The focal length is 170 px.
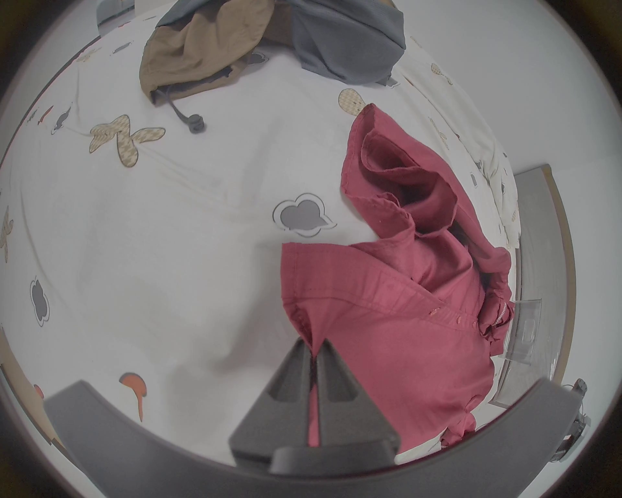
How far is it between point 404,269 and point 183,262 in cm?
14.4

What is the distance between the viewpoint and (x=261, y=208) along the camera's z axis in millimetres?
112

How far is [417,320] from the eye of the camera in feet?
0.482

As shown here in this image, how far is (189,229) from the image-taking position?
0.298 feet

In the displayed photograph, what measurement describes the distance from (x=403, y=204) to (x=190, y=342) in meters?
0.204

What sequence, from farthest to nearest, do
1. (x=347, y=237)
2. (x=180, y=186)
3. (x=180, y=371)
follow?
1. (x=347, y=237)
2. (x=180, y=186)
3. (x=180, y=371)

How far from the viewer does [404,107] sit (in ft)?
0.727

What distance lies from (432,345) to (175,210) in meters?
0.281

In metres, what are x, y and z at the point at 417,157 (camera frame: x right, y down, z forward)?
(0.094, -0.081, 0.122)

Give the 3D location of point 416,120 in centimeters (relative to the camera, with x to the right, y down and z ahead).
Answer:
(19.4, -23.7, 22.7)

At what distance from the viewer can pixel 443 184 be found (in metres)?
0.110

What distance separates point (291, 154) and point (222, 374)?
16.8 centimetres

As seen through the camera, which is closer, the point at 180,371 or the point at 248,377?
the point at 180,371

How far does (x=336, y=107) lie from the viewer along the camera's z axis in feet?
0.512

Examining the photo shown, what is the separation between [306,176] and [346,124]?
95 mm

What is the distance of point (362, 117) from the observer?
0.497 feet

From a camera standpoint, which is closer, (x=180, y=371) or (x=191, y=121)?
(x=180, y=371)

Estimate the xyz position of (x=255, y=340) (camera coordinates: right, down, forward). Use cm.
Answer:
(-3.5, 5.8, 9.7)

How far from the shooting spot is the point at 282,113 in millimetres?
129

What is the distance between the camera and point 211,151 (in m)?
0.103

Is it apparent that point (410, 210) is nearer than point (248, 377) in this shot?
No

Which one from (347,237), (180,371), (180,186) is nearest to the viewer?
(180,371)

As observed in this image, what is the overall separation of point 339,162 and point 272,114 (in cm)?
7.6
